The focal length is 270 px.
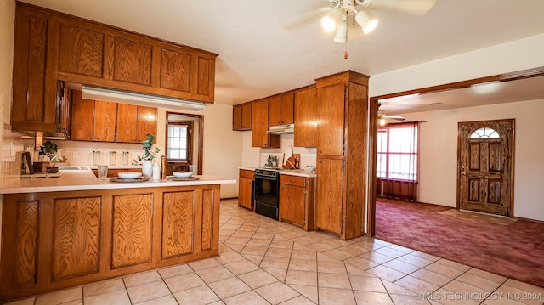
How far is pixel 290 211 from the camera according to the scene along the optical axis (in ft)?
14.9

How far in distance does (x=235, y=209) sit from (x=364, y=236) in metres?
2.72

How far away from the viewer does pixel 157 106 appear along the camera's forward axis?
3.21 metres

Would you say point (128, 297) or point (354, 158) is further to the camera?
point (354, 158)

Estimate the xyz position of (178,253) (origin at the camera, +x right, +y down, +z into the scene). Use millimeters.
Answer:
(-982, 1068, 2822)

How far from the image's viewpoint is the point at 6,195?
2062 mm

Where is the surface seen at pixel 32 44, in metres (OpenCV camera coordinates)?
(-2.09, -0.94, 2.34)

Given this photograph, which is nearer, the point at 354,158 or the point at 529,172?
the point at 354,158

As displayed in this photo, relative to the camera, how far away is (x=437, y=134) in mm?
6793

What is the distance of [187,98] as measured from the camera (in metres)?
3.07

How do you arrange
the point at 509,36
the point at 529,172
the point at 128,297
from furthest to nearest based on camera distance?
the point at 529,172 > the point at 509,36 > the point at 128,297

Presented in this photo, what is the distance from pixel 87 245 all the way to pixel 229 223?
237 cm

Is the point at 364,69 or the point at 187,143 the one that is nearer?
the point at 364,69

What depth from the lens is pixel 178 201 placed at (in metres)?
2.81

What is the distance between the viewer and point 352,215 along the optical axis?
390 cm

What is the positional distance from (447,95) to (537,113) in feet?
6.45

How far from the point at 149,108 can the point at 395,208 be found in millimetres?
5925

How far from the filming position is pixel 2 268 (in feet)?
6.73

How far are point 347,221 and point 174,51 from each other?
124 inches

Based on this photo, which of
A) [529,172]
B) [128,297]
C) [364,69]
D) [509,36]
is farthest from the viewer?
[529,172]

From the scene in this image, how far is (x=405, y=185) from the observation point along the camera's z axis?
737cm

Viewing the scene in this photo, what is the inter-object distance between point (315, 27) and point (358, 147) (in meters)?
2.01

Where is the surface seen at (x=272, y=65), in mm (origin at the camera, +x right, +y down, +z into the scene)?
(6, -1199, 3699)
